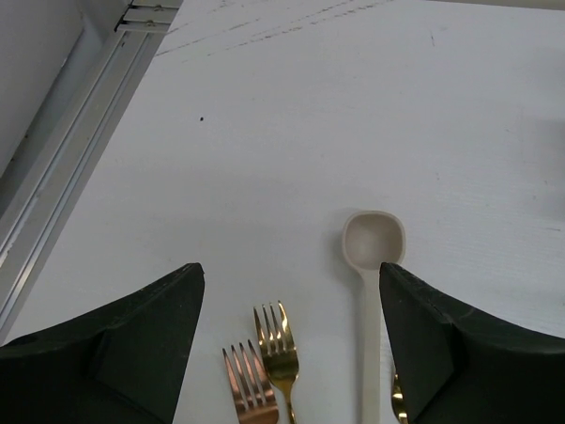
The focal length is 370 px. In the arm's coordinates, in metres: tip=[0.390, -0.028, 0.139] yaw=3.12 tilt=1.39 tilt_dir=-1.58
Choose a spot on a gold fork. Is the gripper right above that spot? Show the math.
Gold fork: pixel (274, 343)
Where the gripper would land: (303, 338)
Error right in the image ≈ -0.020 m
Error up in the image ≈ -0.003 m
Image right, in the arm's axes = (cos(yaw), sin(yaw)) = (cos(3.12), sin(3.12)) = (-1.000, 0.022)
Image up, in the arm's axes = (-sin(yaw), cos(yaw)) = (-0.022, -1.000)
Move = error right * image right + error up * image up = -0.020 * (-1.000, 0.022) + (-0.003) * (-0.022, -1.000) = (0.020, 0.003) m
Goal = tip + move = (0.390, -0.028) + (0.020, 0.003) = (0.410, -0.025) m
Length of the move = sqrt(0.020^2 + 0.003^2) = 0.02022 m
Lined up (within 0.02 m)? 0.02022 >= 0.02, so no
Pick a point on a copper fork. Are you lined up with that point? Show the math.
Copper fork: pixel (249, 396)
Where the gripper would land: (303, 338)
Error right in the image ≈ -0.036 m
Error up in the image ≈ -0.038 m
Image right, in the arm's axes = (cos(yaw), sin(yaw)) = (cos(3.12), sin(3.12)) = (-1.000, 0.022)
Image up, in the arm's axes = (-sin(yaw), cos(yaw)) = (-0.022, -1.000)
Move = error right * image right + error up * image up = -0.036 * (-1.000, 0.022) + (-0.038) * (-0.022, -1.000) = (0.037, 0.037) m
Goal = tip + move = (0.390, -0.028) + (0.037, 0.037) = (0.427, 0.009) m
Length of the move = sqrt(0.037^2 + 0.037^2) = 0.052 m
Lined up (within 0.02 m)? 0.052 >= 0.02, so no
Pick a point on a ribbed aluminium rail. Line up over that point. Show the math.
Ribbed aluminium rail: pixel (65, 160)
Where the gripper would land: (303, 338)
Error right in the image ≈ -0.238 m
Error up in the image ≈ 0.178 m
Image right, in the arm's axes = (cos(yaw), sin(yaw)) = (cos(3.12), sin(3.12)) = (-1.000, 0.022)
Image up, in the arm's axes = (-sin(yaw), cos(yaw)) = (-0.022, -1.000)
Move = error right * image right + error up * image up = -0.238 * (-1.000, 0.022) + 0.178 * (-0.022, -1.000) = (0.234, -0.183) m
Goal = tip + move = (0.390, -0.028) + (0.234, -0.183) = (0.624, -0.211) m
Length of the move = sqrt(0.234^2 + (-0.183)^2) = 0.297 m
Lined up before the move (within 0.02 m)? 0.297 >= 0.02, so no
